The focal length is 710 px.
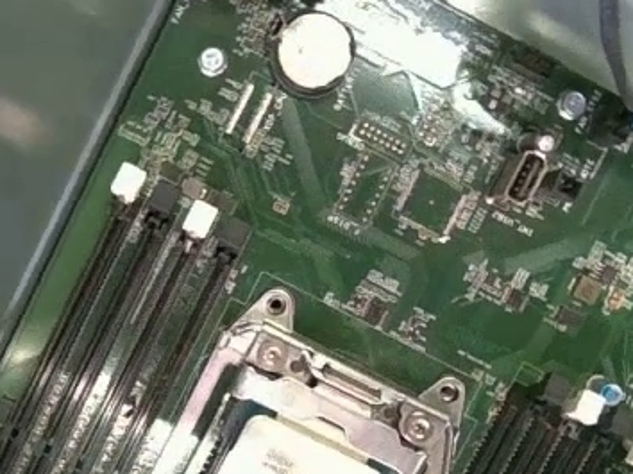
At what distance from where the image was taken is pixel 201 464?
0.196m

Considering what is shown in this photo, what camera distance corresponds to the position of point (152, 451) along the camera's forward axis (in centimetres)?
19.8

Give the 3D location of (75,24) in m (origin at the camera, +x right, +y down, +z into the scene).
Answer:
(-0.048, -0.042, 0.141)

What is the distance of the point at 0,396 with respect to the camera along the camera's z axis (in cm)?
19.5

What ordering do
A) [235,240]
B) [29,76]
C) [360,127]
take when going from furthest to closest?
[360,127]
[235,240]
[29,76]

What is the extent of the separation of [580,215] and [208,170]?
10.8 cm

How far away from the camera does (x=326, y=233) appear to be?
0.204m

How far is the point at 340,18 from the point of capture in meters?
0.204

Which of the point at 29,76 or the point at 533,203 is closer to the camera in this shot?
the point at 29,76

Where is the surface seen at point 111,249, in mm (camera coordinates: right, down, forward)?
(-57, 3, 194)

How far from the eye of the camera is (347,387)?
0.654 feet

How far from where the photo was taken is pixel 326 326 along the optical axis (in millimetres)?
205

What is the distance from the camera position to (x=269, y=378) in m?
0.196

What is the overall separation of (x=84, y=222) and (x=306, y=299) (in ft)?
0.220

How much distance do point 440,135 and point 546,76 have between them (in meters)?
0.032

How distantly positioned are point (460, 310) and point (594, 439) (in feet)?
0.169

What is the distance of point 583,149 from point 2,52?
16.1cm

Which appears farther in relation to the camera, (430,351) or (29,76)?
(430,351)

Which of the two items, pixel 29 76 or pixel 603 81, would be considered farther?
pixel 603 81

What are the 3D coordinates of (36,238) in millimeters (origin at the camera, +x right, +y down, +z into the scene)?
(-75, 0, 184)

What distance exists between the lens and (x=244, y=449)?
0.195 meters

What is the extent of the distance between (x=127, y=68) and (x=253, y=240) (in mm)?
58

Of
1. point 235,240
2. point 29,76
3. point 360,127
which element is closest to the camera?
point 29,76
